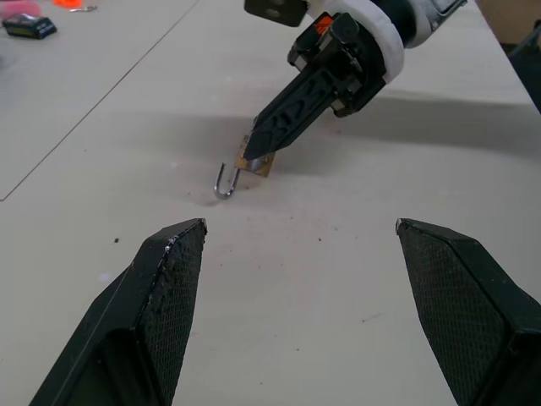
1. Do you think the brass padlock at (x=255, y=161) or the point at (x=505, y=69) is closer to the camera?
It's the brass padlock at (x=255, y=161).
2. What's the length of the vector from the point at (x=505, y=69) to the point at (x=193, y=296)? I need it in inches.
I'd say 17.1 in.
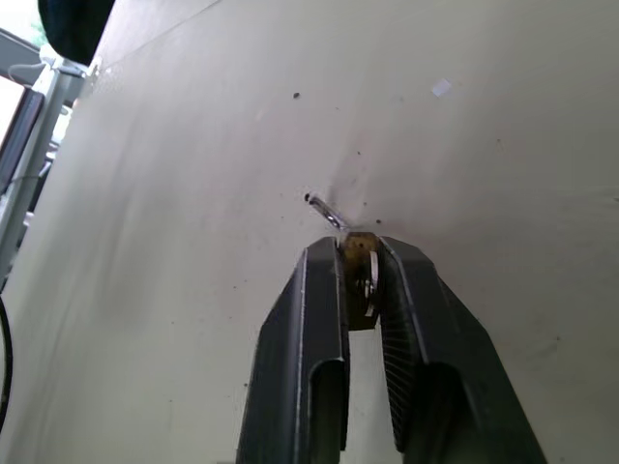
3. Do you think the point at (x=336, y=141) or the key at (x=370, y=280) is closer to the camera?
It's the key at (x=370, y=280).
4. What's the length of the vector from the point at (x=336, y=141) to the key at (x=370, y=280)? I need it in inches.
I'd say 2.5 in.
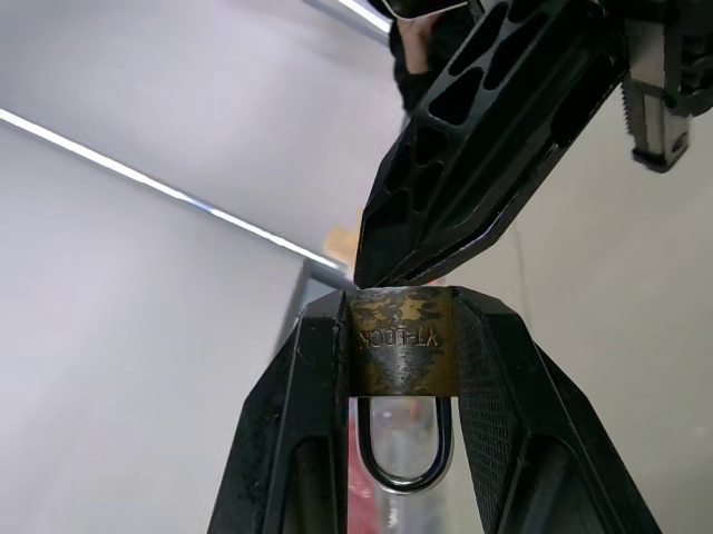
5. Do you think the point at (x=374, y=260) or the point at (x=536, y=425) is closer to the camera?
It's the point at (x=536, y=425).
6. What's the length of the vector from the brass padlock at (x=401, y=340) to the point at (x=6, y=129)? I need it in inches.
I'd say 44.3 in.
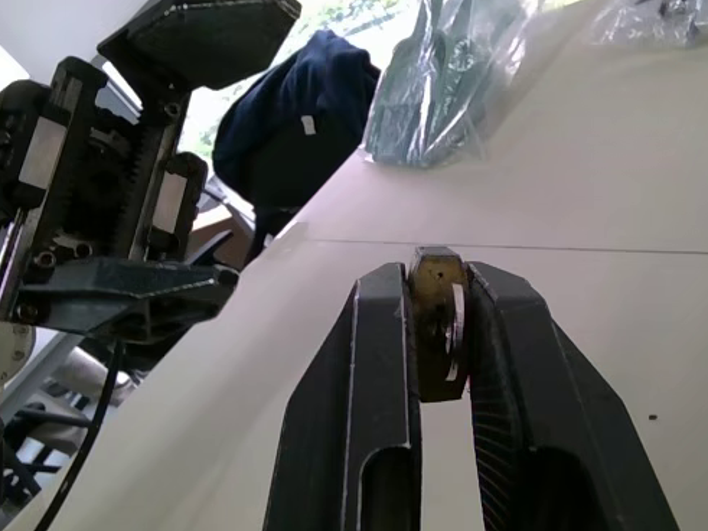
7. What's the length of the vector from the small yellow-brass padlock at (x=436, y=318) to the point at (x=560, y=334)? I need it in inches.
I'd say 0.8 in.
